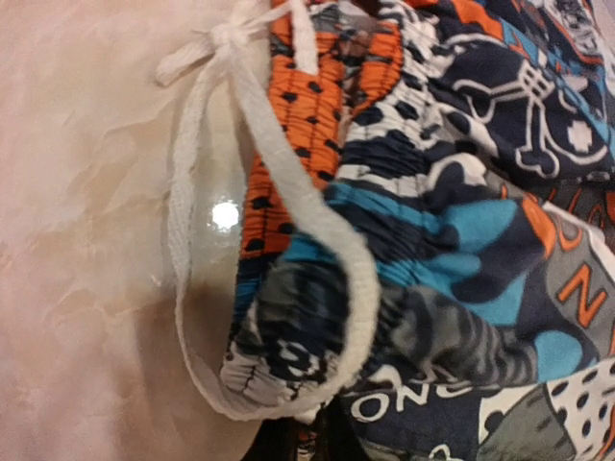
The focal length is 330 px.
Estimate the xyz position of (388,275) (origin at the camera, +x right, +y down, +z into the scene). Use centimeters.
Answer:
(2.5, 1.5, 9.5)

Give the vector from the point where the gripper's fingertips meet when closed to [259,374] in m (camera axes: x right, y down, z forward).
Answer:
(-0.013, -0.011, -0.007)

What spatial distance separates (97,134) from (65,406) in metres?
0.09

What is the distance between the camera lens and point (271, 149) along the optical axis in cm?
9.8

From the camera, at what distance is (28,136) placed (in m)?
0.09

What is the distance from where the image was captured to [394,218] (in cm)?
9.7

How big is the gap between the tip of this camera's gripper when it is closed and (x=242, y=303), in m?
0.04

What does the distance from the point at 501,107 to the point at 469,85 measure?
0.02m

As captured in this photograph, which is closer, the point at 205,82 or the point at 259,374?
the point at 259,374

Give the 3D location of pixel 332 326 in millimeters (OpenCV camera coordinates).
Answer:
(7, 27, 85)

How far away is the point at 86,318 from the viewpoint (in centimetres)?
8.5

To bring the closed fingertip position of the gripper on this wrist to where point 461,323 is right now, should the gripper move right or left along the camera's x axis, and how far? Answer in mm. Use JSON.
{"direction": "right", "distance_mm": 52}

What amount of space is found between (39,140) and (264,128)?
82 millimetres

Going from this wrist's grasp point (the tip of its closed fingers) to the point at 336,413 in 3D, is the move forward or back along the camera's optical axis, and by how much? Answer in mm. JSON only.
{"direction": "back", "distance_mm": 21}

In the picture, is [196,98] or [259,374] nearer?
[259,374]

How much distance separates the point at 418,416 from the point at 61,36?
7.85 inches

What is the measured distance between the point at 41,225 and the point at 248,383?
8.4cm

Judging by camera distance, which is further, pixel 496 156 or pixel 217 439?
pixel 496 156

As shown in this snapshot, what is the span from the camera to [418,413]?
0.306 feet

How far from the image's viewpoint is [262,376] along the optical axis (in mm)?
85

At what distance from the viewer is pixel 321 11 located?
0.370 ft

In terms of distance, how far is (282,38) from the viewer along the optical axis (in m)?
0.11

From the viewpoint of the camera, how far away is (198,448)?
0.285 ft

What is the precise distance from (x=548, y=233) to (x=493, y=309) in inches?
1.53

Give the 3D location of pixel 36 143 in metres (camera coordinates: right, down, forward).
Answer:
(-0.095, -0.029, 0.087)
